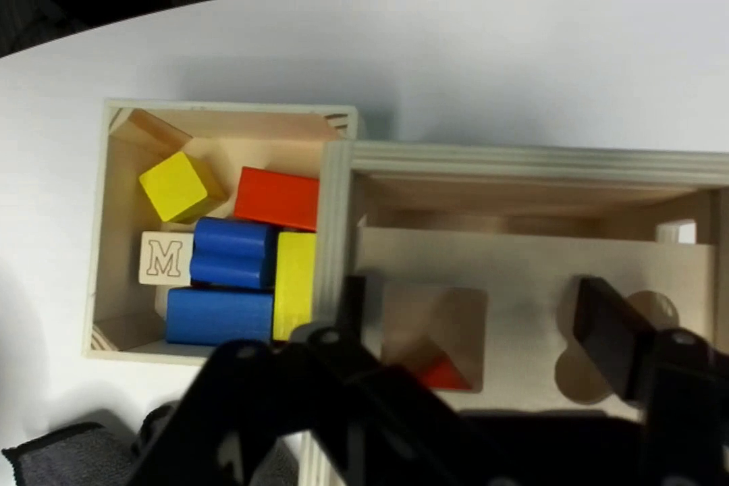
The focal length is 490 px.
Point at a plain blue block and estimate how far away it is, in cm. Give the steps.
Pixel: (216, 316)
Edge pixels: (166, 315), (271, 320)
Span in the image = √((271 − 166)² + (320 − 315)²) = 105 px
True span ≈ 5.9 cm
Distance from the camera = focal length × true span ÷ span in the image = 490 × 5.9 ÷ 105 = 27.5 cm
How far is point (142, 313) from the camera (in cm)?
27.9
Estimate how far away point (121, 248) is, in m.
0.26
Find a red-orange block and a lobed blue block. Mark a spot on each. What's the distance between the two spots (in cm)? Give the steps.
Red-orange block: at (276, 196), depth ≈ 27.4 cm
Lobed blue block: at (243, 272), depth ≈ 26.9 cm
Gap in the image plane ≈ 4.5 cm
Depth gap = 27.4 − 26.9 = 0.5 cm
Straight-line distance = √(gap in the image plane² + depth gap²) = √(4.5² + 0.5²) = 4.5 cm
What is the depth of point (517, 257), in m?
0.16
